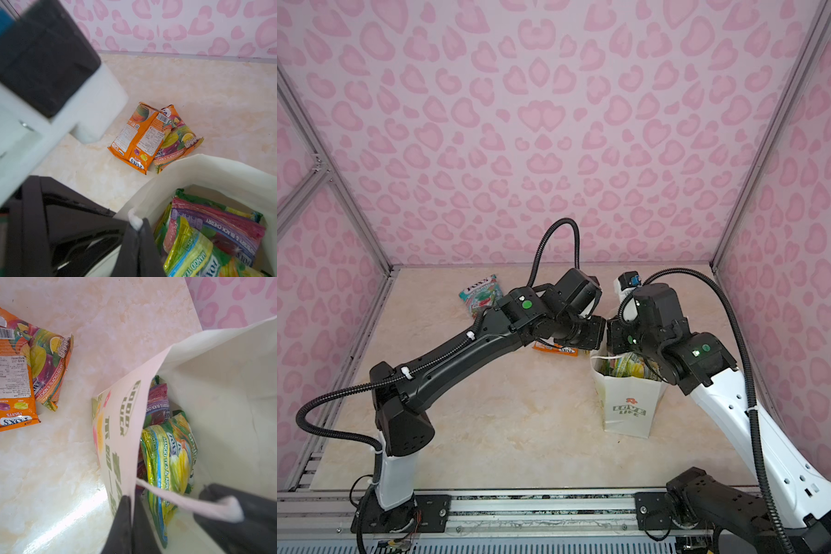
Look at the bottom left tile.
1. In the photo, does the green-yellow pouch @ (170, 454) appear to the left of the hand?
No.
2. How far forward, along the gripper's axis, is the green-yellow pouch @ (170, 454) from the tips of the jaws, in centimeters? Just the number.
9.1
